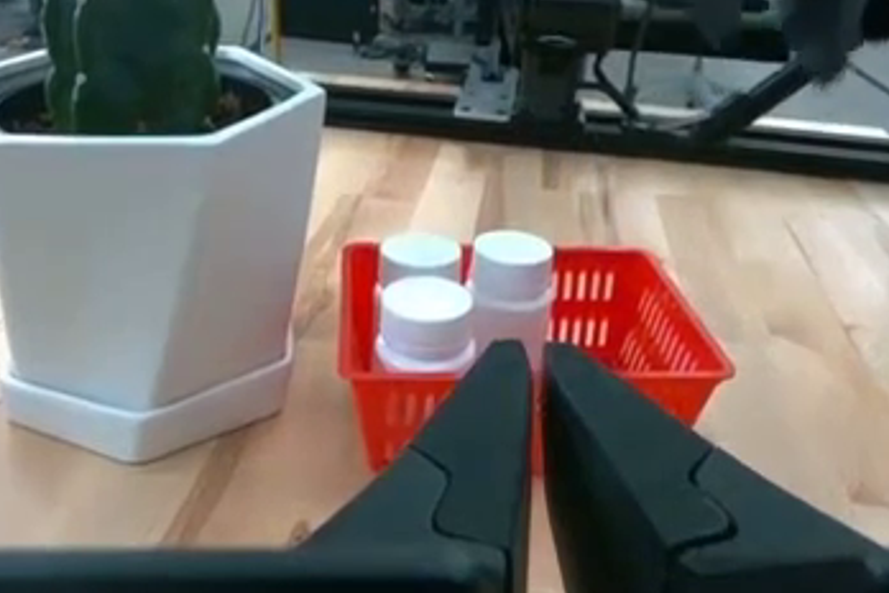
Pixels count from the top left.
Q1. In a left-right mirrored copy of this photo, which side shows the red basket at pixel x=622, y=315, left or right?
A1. left

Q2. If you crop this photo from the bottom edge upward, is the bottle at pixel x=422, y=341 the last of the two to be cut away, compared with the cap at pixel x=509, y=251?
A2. no

